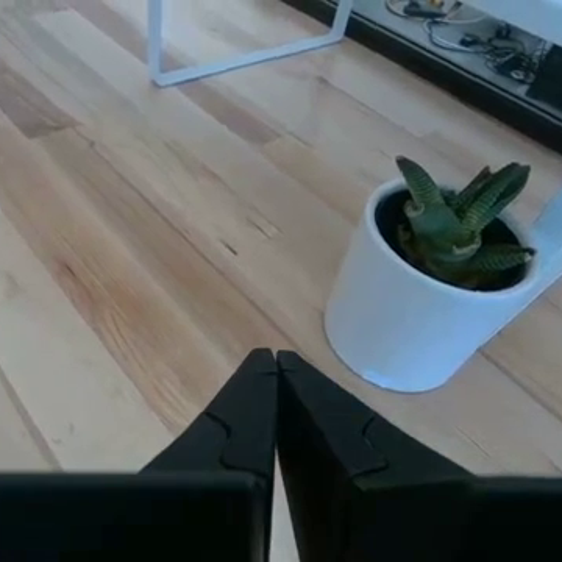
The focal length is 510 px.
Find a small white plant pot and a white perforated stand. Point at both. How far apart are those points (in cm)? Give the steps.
Small white plant pot: at (408, 325), depth ~ 20.4 cm
White perforated stand: at (166, 78), depth ~ 41.0 cm
Gap in the image plane ~ 22.1 cm
Depth gap = 41.0 - 20.4 = 20.6 cm
Distance = sqrt(gap in the image plane**2 + depth gap**2) = sqrt(22.1**2 + 20.6**2) = 30.2 cm
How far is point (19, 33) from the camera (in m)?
0.438
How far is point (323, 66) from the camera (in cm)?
46.9
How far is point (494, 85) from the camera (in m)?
0.449
